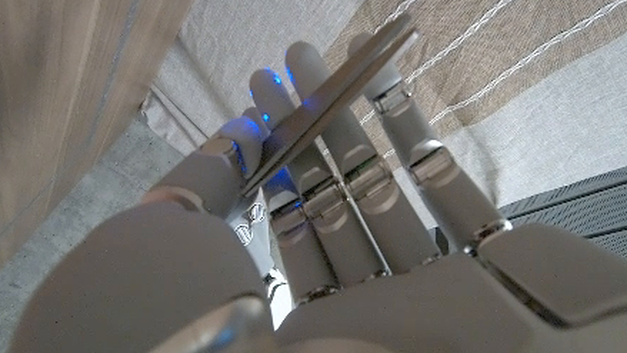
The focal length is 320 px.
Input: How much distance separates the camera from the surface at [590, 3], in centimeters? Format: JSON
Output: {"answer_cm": 48.5}
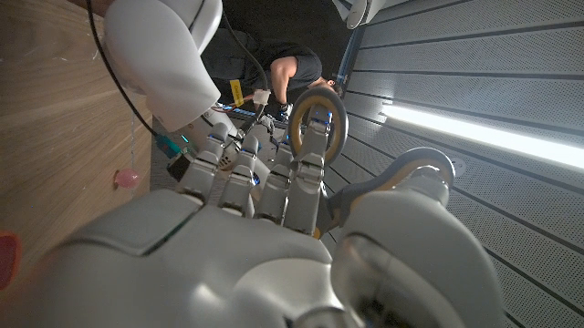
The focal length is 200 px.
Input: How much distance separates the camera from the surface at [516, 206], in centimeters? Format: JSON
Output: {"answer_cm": 97.7}
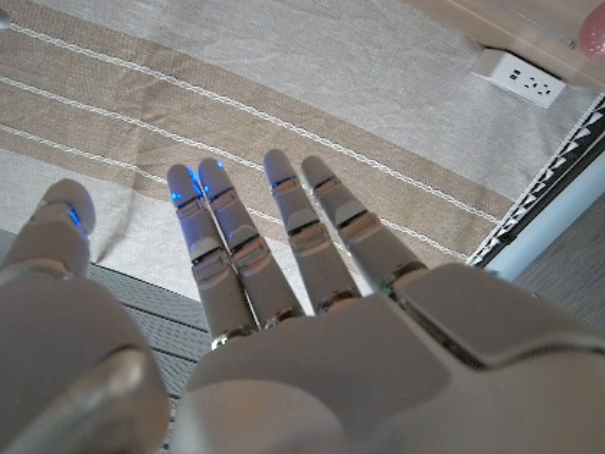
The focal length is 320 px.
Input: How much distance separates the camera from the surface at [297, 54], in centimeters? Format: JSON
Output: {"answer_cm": 67.4}
